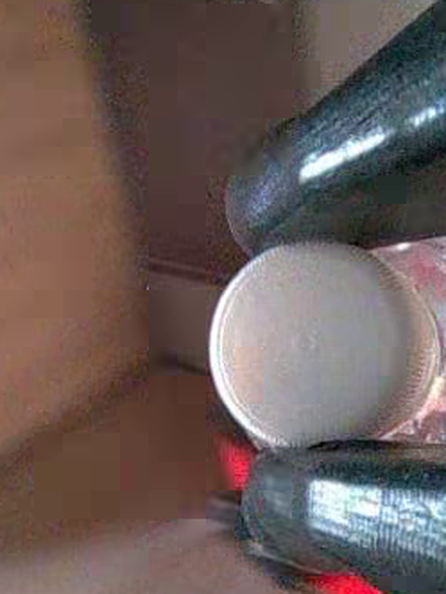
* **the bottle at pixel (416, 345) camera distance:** 0.089 m
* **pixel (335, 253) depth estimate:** 0.092 m
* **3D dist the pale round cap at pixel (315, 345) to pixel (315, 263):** 0.010 m
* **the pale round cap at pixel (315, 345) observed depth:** 0.091 m
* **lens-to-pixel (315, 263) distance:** 0.092 m
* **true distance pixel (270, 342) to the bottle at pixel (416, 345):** 0.018 m
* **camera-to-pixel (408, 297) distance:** 0.090 m
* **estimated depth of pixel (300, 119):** 0.083 m
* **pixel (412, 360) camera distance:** 0.089 m
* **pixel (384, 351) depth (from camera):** 0.088 m
